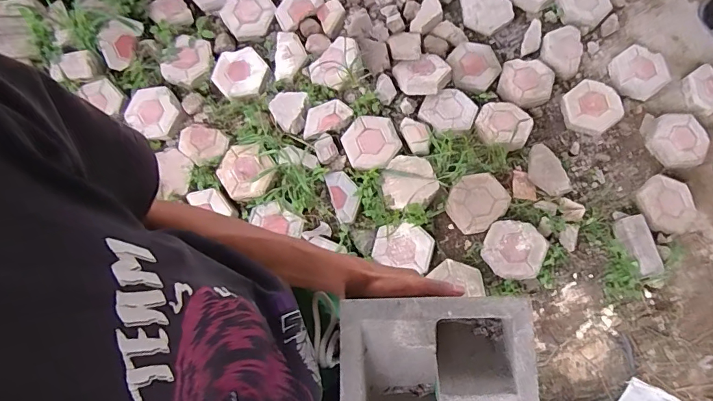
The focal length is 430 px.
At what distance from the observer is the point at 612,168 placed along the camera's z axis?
1525 millimetres

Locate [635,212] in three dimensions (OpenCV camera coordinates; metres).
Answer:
(0.961, 0.041, 1.428)

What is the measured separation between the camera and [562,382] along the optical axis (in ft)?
4.311

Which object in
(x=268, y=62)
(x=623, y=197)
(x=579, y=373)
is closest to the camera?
(x=579, y=373)

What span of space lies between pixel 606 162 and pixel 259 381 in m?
1.572

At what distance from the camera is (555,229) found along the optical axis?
1.421 m

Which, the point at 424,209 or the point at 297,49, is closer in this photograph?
the point at 424,209

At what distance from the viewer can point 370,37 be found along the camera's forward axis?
5.465 feet

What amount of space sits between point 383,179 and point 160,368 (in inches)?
51.60

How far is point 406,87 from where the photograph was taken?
1621 millimetres

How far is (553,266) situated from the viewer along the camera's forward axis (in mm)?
1368

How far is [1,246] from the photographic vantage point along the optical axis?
0.182m

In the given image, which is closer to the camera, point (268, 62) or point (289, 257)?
point (289, 257)

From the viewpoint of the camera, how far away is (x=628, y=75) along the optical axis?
1560mm

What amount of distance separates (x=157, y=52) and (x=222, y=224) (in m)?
1.515

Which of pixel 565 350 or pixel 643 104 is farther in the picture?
pixel 643 104

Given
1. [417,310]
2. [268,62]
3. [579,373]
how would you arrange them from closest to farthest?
1. [417,310]
2. [579,373]
3. [268,62]

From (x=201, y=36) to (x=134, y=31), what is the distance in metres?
0.231

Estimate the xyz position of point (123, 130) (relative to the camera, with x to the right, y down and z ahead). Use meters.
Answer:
(-0.172, -0.051, 0.336)

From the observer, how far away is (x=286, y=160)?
1554mm

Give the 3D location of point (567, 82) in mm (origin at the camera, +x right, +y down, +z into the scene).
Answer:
(812, -449, 1634)

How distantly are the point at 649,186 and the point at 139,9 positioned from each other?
1972 mm
